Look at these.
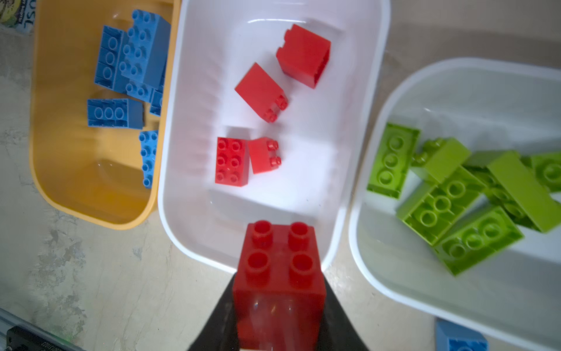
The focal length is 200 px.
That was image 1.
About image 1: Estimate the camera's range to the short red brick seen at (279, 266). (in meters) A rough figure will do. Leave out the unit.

0.07

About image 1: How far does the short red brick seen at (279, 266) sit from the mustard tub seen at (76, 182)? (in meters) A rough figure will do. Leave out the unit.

0.30

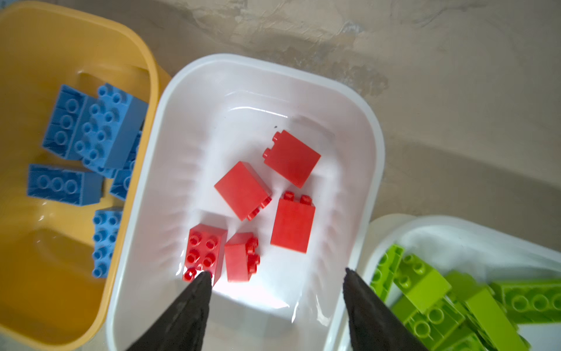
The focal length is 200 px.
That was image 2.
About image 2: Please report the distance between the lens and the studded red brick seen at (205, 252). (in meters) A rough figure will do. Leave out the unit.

0.19

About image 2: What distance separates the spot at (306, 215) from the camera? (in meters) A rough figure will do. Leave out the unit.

0.17

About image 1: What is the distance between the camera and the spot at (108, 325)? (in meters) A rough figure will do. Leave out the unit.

0.29

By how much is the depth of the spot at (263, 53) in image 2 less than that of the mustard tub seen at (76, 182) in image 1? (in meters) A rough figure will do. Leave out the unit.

0.04

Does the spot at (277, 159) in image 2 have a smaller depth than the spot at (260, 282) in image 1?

no

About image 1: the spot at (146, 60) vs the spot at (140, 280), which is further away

spot at (140, 280)

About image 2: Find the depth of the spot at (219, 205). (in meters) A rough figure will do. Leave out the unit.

0.21

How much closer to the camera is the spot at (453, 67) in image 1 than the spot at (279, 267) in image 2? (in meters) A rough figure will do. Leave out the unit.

0.07

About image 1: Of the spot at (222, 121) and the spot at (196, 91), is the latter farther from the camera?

no

